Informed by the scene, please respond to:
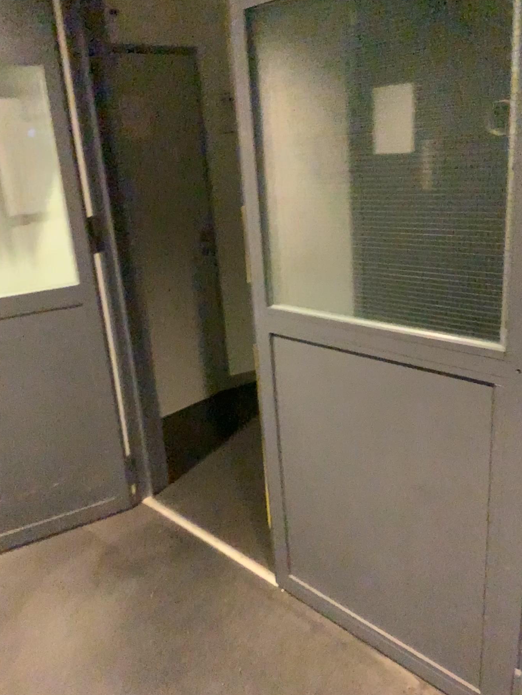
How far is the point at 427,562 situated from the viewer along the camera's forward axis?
1.67 metres

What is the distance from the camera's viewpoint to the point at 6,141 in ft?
7.19

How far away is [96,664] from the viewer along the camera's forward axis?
195 centimetres

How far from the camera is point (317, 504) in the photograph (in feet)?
6.34

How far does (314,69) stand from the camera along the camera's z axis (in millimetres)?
1503

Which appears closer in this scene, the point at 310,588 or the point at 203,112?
the point at 310,588

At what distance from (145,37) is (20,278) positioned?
1651 mm

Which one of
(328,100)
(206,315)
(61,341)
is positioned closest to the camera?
(328,100)

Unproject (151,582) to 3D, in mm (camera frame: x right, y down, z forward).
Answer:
(-406, 871, 2304)

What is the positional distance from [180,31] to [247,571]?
2808 mm

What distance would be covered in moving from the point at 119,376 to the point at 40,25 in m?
1.36

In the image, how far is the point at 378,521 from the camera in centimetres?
176

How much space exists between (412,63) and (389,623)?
4.97 feet

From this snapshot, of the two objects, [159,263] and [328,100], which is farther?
[159,263]

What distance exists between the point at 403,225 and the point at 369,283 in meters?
0.18

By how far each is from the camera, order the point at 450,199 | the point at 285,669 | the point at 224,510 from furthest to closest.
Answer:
the point at 224,510 > the point at 285,669 > the point at 450,199

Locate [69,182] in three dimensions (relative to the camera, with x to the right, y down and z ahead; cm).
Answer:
(-73, -64, 237)

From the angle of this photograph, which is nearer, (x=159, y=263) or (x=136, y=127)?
(x=136, y=127)

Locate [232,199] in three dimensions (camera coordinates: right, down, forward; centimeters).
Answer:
(-17, -91, 381)

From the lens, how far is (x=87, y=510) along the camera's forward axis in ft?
8.81

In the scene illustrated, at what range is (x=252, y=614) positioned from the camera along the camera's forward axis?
2.10 m

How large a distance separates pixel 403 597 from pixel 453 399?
0.66m

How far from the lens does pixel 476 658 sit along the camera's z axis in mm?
1629
